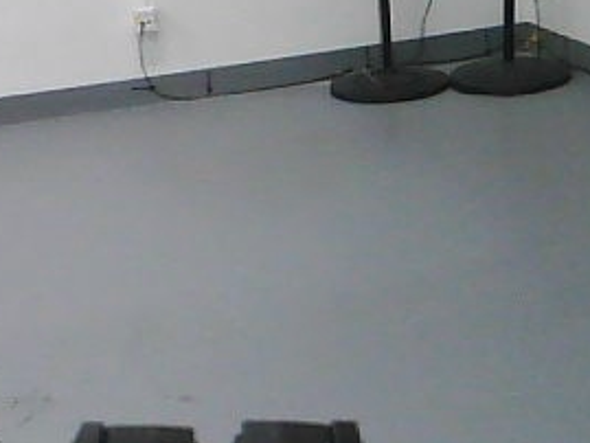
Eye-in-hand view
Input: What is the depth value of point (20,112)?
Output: Depth: 366.2 cm.
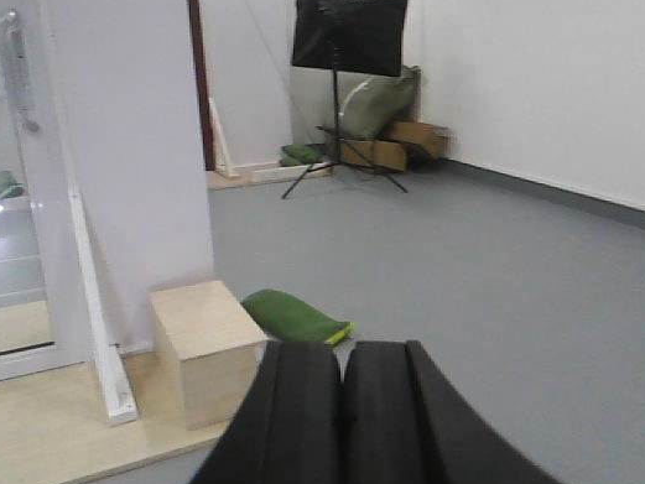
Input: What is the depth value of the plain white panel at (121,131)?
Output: Depth: 184.8 cm.
